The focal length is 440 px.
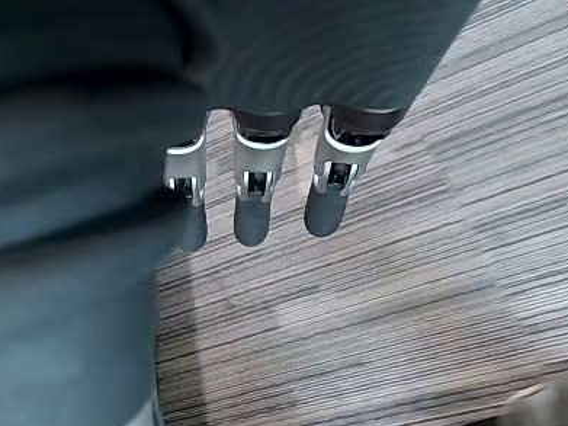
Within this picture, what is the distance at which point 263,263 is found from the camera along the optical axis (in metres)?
0.528

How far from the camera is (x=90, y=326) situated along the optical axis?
0.057 metres

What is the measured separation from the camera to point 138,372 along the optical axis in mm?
67

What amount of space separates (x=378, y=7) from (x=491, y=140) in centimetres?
48.8

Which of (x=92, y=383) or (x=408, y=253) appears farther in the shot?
(x=408, y=253)

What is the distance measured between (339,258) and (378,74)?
0.427 metres

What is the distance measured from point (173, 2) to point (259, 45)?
0.019m

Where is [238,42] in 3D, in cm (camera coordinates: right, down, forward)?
(-0.7, -2.5, 7.0)

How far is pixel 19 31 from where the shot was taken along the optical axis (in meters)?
0.044

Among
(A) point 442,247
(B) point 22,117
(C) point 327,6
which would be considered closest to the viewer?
(B) point 22,117

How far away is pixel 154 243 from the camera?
0.204ft

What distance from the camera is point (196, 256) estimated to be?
0.567 metres

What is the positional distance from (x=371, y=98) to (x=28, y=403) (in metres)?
0.080

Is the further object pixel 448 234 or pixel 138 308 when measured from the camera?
pixel 448 234

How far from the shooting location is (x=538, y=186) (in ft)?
1.560

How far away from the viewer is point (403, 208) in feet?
1.668

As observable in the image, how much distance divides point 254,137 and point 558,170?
1.396ft

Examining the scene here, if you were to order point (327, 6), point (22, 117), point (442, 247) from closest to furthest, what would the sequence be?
point (22, 117)
point (327, 6)
point (442, 247)

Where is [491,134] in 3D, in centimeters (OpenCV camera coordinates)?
(21.5, -7.9, 51.7)

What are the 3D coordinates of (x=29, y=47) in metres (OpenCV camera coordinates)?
(-0.026, -0.017, 0.045)

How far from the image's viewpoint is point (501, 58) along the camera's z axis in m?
0.558

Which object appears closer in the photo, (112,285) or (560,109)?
(112,285)
